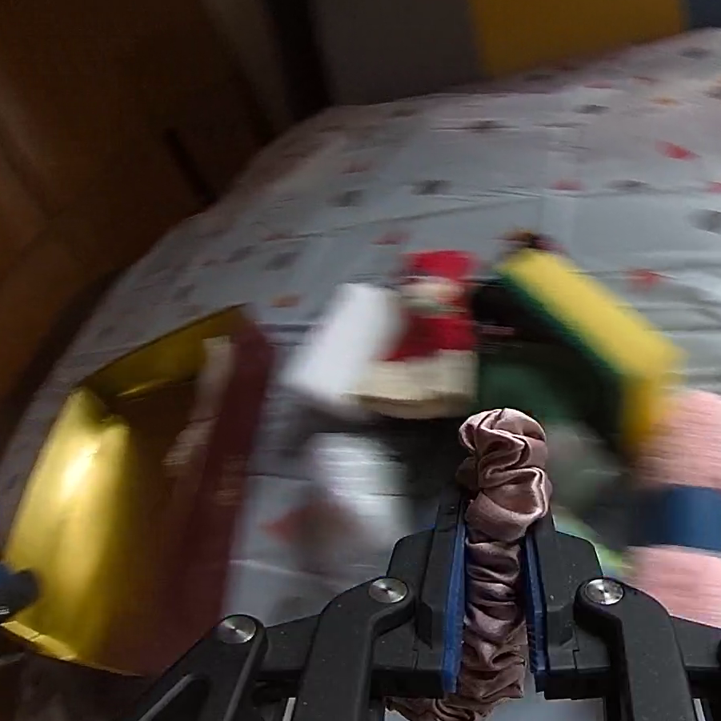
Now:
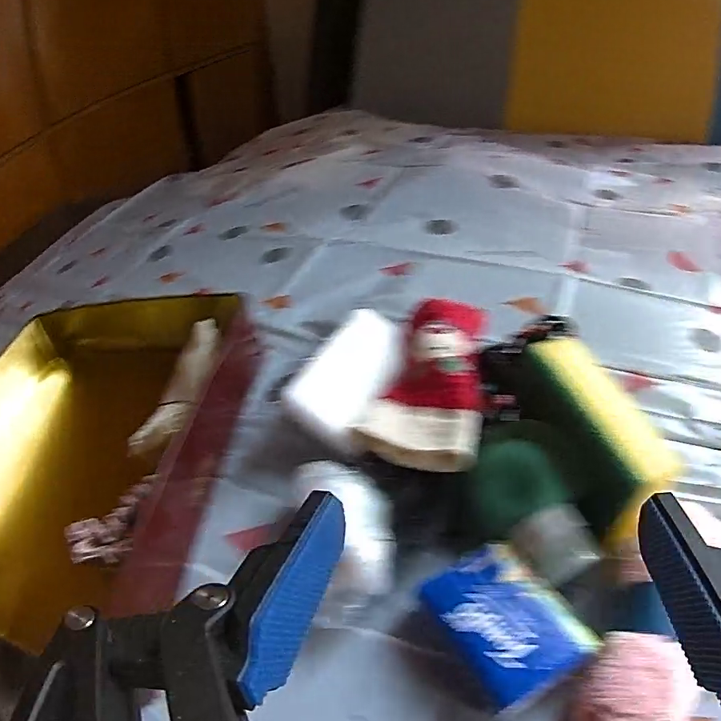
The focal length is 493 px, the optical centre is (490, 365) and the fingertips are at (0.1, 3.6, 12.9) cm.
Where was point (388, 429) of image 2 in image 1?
[386, 387]
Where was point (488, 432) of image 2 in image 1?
[486, 367]
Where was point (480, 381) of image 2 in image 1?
[474, 320]
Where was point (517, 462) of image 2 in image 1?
[509, 390]
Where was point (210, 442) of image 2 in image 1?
[235, 444]
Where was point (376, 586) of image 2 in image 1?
[390, 542]
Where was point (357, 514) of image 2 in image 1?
[357, 475]
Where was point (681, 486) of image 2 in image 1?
[700, 377]
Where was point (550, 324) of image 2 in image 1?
[524, 245]
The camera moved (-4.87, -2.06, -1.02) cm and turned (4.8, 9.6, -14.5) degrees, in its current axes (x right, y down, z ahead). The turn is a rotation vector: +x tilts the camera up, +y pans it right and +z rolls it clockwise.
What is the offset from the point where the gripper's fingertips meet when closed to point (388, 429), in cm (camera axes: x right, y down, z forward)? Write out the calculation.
Match in image 1: (386, 387)
Lens distortion: small
Corrected for the turn = (386, 387) rotated by (-4.8, -9.6, 14.5) degrees = (288, 391)
Parallax in x = 288 - 388 = -100 px
Pixels from centre = 288 - 490 = -202 px
Depth = (focal length · move right - pixels from centre · move ahead) / parallax = (493 · (-4.87) - (-202) · (-1.02)) / (-100) = (-2400.91 - 206.04) / (-100) = -2606.95 / (-100) = 26.1 cm
Right of the camera = (x - centre x) · depth / focal length = (388 - 490) · 26.1 / 493 = -5.4 cm
Down from the camera = (y - centre y) · depth / focal length = (429 - 365) · 26.1 / 493 = 3.4 cm
From the fingertips = (right, down, depth) - fingertips = (-5.4, 3.4, 26.1) - (0.1, 3.6, 12.9) = (-5.5, -0.2, 13.2) cm
Would closing now pinch that exact spot? no
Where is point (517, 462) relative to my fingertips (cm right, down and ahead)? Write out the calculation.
Match in image 1: (509, 390)
Lens distortion: small
Corrected for the turn = (509, 390) rotated by (-4.8, -9.6, 14.5) degrees = (414, 425)
Parallax in x = 414 - 517 = -103 px
Pixels from centre = 414 - 490 = -76 px
Depth = (focal length · move right - pixels from centre · move ahead) / parallax = (493 · (-4.87) - (-76) · (-1.02)) / (-103) = (-2400.91 - 77.52) / (-103) = -2478.43 / (-103) = 24.1 cm
Right of the camera = (x - centre x) · depth / focal length = (517 - 490) · 24.1 / 493 = 1.3 cm
Down from the camera = (y - centre y) · depth / focal length = (462 - 365) · 24.1 / 493 = 4.7 cm
From the fingertips = (right, down, depth) - fingertips = (1.3, 4.7, 24.1) - (0.1, 3.6, 12.9) = (1.2, 1.1, 11.2) cm
Would closing now pinch that exact spot? no
